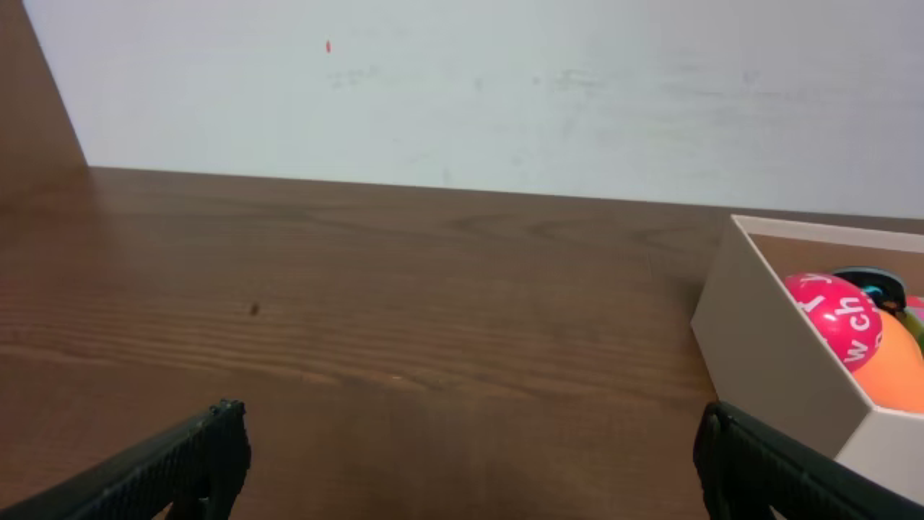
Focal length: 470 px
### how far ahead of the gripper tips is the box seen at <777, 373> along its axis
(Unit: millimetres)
132 mm.

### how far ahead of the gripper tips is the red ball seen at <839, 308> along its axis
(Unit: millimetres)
150 mm.

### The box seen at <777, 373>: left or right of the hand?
Looks like right.

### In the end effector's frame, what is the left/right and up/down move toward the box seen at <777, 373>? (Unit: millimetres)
The alignment correction needed for the box seen at <777, 373> in the tool frame is 171 mm to the right and 96 mm down.

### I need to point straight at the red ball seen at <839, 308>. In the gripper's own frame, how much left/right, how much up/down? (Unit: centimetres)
It's 20.8 cm to the right and 6.5 cm down.

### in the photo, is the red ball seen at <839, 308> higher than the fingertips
Yes.

